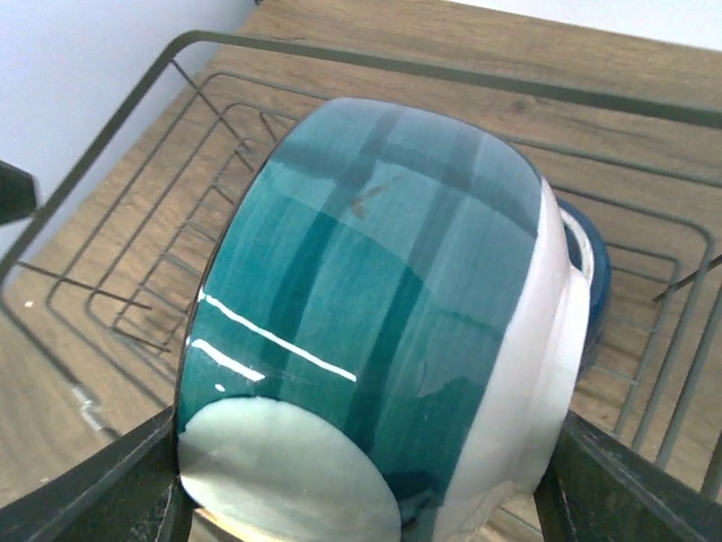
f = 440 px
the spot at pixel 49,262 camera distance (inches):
18.8
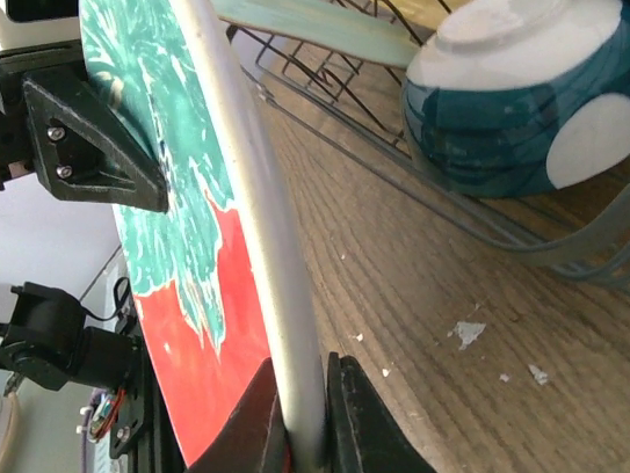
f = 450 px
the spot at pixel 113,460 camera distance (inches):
18.7
